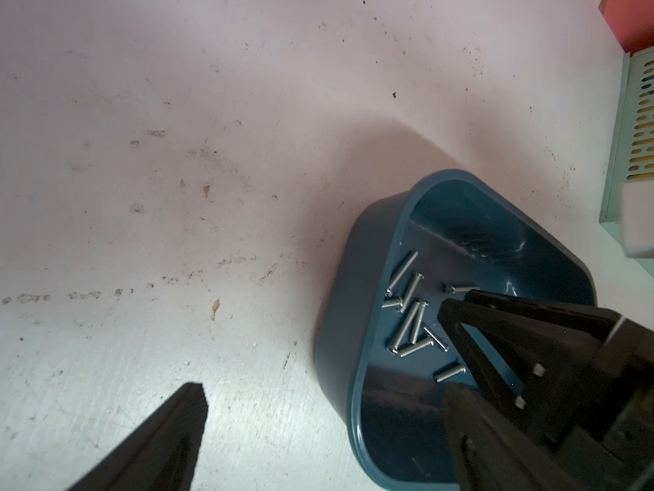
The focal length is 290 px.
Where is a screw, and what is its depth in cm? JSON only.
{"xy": [394, 344], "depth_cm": 22.3}
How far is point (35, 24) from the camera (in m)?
0.128
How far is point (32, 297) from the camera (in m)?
0.129
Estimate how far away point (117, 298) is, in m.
0.144
